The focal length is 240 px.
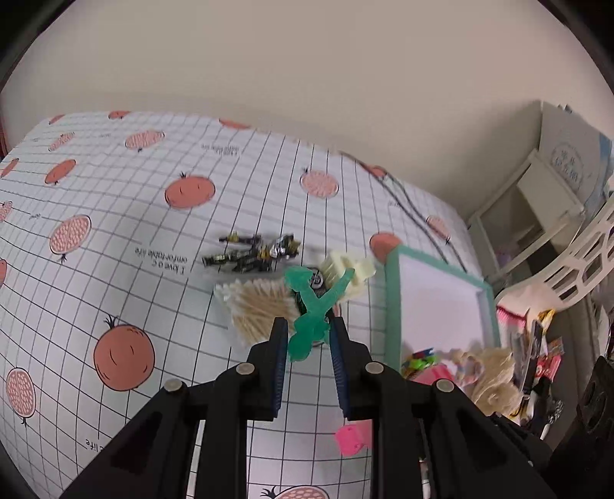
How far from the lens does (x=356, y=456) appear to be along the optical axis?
17.0 cm

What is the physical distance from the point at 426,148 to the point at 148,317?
0.575 metres

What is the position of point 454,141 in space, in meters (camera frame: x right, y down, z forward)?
(0.332, -0.274, 0.397)

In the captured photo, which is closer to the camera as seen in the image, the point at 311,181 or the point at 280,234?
the point at 280,234

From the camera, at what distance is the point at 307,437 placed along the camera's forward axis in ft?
0.564

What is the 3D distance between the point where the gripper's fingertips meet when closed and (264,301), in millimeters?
80

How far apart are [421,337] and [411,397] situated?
234 mm

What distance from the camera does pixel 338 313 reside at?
249mm

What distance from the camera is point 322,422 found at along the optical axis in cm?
18.3

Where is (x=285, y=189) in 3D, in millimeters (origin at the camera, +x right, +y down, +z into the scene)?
(-29, -106, 323)

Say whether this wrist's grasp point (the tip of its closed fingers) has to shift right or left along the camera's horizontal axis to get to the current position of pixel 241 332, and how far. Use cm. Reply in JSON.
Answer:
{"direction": "left", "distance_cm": 5.2}

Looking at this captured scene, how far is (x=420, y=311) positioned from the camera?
0.284 meters

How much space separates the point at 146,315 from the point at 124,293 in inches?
1.42

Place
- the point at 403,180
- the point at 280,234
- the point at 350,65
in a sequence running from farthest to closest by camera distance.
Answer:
the point at 403,180 → the point at 350,65 → the point at 280,234

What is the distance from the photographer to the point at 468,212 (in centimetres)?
54.6

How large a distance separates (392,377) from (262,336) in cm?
13.5

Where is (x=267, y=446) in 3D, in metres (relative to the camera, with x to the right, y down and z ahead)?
(-0.034, 0.158, 0.157)

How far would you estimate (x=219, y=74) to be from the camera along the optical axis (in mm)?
331

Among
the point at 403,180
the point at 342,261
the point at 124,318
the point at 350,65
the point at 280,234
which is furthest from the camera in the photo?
the point at 403,180

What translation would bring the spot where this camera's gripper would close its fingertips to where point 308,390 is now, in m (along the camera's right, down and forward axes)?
(0.003, 0.083, 0.066)

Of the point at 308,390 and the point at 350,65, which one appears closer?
the point at 308,390

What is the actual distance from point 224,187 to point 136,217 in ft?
0.404

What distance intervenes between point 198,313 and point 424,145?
1.729 ft

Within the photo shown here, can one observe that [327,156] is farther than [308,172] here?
Yes

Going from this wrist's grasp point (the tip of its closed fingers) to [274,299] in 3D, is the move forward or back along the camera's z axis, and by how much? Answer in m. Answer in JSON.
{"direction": "forward", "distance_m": 0.081}

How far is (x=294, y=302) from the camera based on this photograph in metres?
0.222

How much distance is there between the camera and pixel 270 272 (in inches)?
9.57
